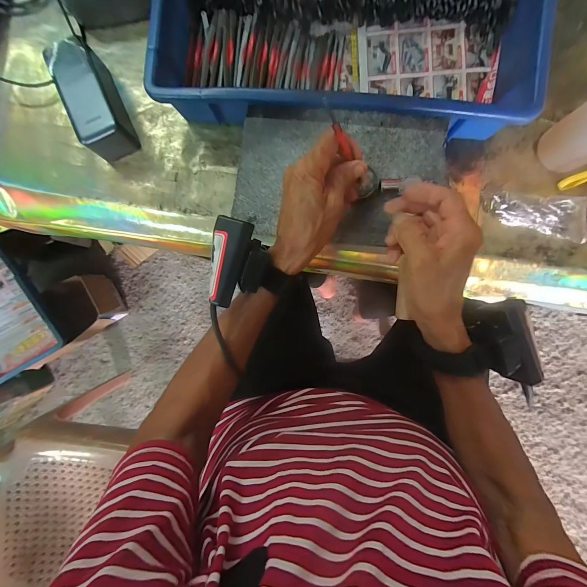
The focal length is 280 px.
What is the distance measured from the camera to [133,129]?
0.386 metres

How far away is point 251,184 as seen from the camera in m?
0.326

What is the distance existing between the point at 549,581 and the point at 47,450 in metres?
0.720

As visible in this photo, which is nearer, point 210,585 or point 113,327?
point 210,585

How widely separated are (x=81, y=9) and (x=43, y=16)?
0.067 m

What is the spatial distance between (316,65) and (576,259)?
410mm

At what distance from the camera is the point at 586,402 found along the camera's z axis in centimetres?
86.4

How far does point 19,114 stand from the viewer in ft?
1.289

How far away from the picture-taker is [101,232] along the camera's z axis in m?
0.414

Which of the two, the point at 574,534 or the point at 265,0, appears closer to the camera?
the point at 265,0

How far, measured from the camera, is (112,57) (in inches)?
15.26

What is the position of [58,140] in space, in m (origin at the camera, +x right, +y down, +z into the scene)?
(-0.322, -0.210, 0.388)

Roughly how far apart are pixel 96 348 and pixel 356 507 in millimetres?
1035

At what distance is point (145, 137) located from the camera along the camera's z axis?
0.390 metres

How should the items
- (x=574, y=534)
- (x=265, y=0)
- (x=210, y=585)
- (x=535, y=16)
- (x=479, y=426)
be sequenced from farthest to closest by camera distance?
(x=574, y=534) → (x=265, y=0) → (x=535, y=16) → (x=479, y=426) → (x=210, y=585)

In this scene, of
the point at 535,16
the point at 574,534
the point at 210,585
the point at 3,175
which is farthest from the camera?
the point at 574,534

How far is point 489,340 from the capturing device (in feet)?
0.763

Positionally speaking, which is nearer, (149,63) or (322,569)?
(322,569)

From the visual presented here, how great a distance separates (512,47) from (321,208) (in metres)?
0.331

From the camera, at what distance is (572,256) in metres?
0.358

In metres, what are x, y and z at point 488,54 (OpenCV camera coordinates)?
(0.245, -0.299, 0.355)

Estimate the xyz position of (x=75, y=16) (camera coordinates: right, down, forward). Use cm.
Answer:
(-28.7, -36.5, 37.4)

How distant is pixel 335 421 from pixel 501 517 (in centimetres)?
15.8
